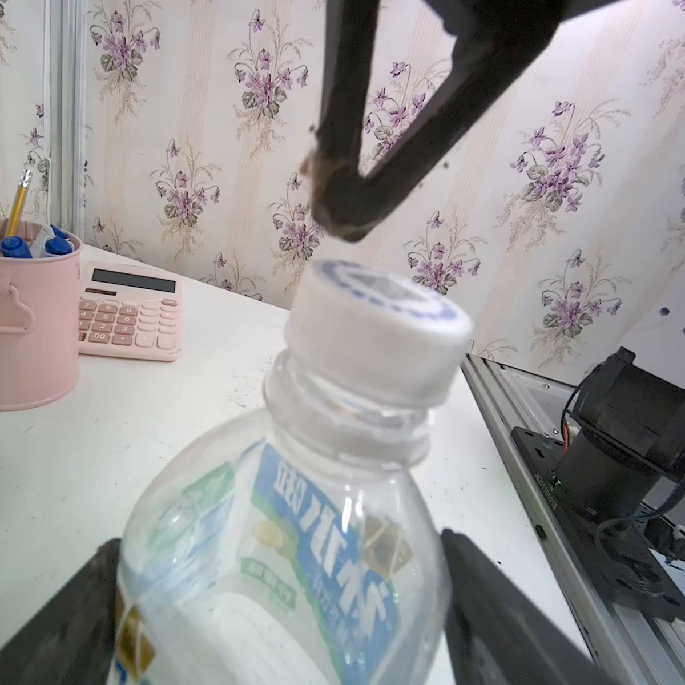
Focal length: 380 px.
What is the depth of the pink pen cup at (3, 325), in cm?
27.6
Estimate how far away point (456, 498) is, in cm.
34.0
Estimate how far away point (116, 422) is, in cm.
31.0
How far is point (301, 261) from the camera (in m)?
0.67
